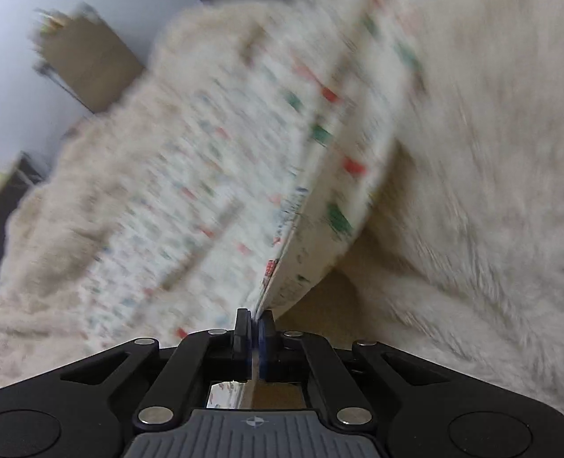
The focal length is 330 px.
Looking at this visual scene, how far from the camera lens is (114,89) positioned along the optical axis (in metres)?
1.53

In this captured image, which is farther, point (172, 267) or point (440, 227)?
point (172, 267)

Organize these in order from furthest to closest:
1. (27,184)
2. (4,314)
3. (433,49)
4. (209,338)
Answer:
(27,184), (4,314), (433,49), (209,338)

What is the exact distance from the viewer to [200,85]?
24.32 inches

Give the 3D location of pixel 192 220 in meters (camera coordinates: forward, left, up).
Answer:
(0.441, 0.121, 0.012)

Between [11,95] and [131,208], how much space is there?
188.4cm

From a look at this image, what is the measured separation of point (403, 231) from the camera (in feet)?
0.61

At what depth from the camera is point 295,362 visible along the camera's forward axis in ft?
0.30

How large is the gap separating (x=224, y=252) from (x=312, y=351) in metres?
0.29

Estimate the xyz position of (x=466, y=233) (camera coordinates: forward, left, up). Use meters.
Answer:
(0.152, -0.095, -0.002)

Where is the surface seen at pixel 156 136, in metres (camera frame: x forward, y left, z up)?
(0.657, 0.266, 0.199)

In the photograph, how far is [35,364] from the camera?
0.43 metres

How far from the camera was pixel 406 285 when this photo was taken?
7.21 inches

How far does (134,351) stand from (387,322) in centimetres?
15.1

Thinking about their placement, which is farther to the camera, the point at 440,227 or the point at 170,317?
the point at 170,317

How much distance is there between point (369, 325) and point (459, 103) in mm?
139

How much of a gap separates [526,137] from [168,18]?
2.34 metres

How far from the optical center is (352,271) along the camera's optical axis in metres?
0.21

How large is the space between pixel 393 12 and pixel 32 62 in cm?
225.5

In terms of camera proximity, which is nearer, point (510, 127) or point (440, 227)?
point (510, 127)

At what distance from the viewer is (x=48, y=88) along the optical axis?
159.9 centimetres

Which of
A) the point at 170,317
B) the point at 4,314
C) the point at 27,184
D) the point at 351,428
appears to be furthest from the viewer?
the point at 27,184

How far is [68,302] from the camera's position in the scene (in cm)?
49.0
